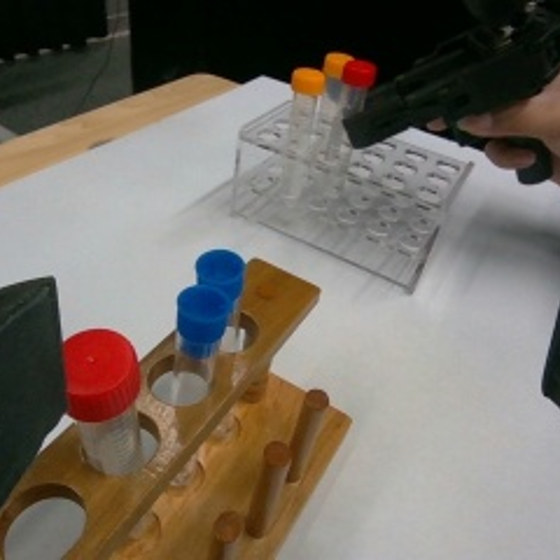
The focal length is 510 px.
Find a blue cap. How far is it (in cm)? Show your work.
Position in the image: (220, 267)
Edge pixels: (197, 275), (243, 275)
Size in the image = 243 - 197 = 46 px
Physical size ≈ 1.5 cm
Distance = focal length × physical size / size in the image = 510 × 1.5 / 46 = 16.6 cm
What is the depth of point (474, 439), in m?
0.27
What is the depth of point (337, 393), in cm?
28.5
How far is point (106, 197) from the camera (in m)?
0.41
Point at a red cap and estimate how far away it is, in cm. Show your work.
Position in the image: (101, 355)
Edge pixels: (99, 329), (105, 417)
Size in the image = √((105 - 99)² + (417 - 329)²) = 88 px
Physical size ≈ 2.2 cm
Distance = focal length × physical size / size in the image = 510 × 2.2 / 88 = 12.8 cm
